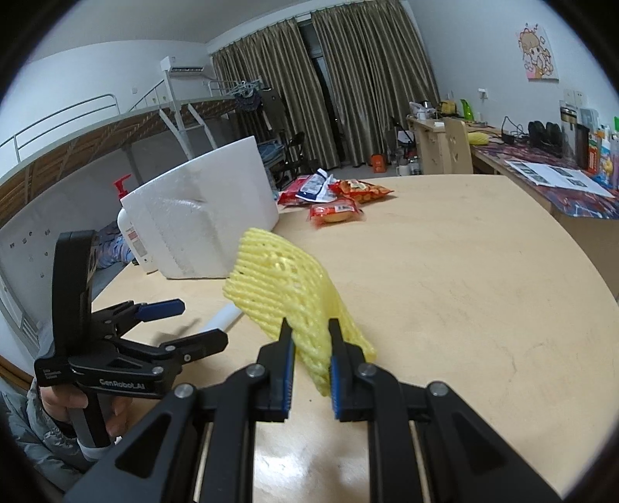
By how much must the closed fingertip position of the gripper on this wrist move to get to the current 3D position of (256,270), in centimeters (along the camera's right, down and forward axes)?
(-3.2, -3.2, 0.6)

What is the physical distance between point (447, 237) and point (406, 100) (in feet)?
11.28

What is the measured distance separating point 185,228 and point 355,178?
2949mm

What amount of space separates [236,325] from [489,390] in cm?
23.1

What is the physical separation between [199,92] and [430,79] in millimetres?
3442

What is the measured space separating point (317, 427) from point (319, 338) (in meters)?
0.09

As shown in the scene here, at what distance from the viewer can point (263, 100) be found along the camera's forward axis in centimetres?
267.9

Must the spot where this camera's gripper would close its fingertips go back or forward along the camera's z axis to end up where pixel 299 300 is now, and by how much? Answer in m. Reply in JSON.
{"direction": "back", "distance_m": 0.025}

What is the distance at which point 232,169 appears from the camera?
286mm

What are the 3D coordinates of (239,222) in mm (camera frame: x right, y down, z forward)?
(-93, -55, 303)

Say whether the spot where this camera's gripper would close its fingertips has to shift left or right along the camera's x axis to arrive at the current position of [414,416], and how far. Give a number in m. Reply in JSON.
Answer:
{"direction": "right", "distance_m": 0.033}

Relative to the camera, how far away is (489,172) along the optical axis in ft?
1.91

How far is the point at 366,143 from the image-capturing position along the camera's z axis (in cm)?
309.2

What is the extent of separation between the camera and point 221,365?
0.19 metres

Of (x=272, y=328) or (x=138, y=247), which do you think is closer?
(x=272, y=328)

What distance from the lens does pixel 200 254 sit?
0.943 feet

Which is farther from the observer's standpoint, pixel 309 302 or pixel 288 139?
pixel 288 139

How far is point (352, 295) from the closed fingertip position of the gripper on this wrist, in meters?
0.10

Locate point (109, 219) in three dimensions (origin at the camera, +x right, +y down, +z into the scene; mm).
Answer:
(-2047, -447, 1743)

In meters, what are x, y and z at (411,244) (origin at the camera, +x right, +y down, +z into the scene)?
(0.121, -0.023, 0.264)

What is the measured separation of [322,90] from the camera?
2.85 meters

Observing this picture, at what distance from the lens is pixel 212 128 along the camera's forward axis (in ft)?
10.18

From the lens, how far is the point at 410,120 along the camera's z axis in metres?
2.22

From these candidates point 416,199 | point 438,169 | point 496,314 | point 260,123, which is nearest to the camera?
point 496,314

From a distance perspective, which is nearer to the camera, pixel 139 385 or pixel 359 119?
pixel 139 385

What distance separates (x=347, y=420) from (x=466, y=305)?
16.6 centimetres

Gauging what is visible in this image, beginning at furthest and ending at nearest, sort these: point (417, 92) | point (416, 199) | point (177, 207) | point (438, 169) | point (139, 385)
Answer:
point (417, 92) > point (438, 169) > point (416, 199) > point (177, 207) > point (139, 385)
